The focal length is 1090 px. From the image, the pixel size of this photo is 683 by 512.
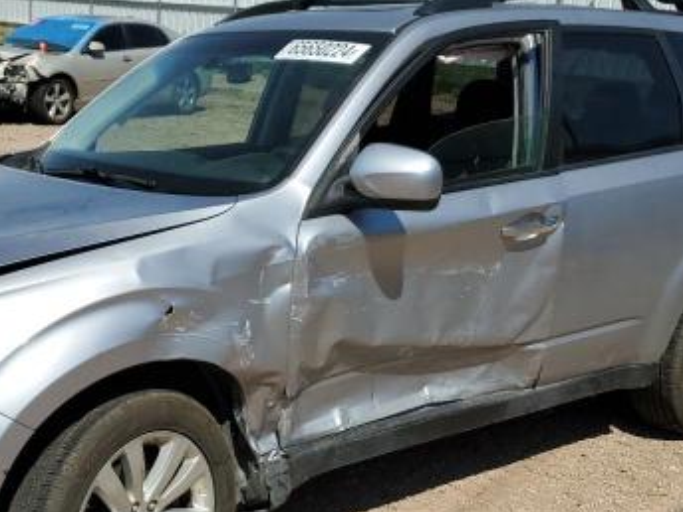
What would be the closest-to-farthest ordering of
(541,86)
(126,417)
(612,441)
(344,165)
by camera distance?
1. (126,417)
2. (344,165)
3. (541,86)
4. (612,441)

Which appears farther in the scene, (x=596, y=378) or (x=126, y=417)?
(x=596, y=378)

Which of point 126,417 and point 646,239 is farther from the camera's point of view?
point 646,239

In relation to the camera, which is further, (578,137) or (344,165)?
(578,137)

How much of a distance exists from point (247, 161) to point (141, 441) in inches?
42.0

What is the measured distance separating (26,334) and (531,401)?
7.21 ft

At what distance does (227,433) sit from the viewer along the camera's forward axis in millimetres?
3298

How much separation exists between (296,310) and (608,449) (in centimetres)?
223

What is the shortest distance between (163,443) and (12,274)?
25.8 inches

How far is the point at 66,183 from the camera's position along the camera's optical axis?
11.9 feet

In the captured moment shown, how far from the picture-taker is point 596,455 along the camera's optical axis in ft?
16.0

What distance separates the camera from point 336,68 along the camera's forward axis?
3775 mm

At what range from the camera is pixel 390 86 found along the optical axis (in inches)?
145

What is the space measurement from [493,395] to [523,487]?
61 cm

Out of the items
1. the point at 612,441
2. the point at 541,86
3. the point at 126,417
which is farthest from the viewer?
the point at 612,441

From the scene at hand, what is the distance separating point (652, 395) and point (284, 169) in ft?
7.52

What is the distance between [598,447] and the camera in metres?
4.98

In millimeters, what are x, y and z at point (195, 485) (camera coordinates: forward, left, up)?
(3154, 428, -675)

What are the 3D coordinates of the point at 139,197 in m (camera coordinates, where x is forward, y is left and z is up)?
(3.38, 0.63, 0.18)

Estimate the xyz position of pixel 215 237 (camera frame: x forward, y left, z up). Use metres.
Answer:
(3.16, 0.37, 0.06)

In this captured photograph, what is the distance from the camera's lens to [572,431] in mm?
5159

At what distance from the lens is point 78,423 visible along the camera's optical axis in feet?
9.25

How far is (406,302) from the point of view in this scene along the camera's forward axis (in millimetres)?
3638
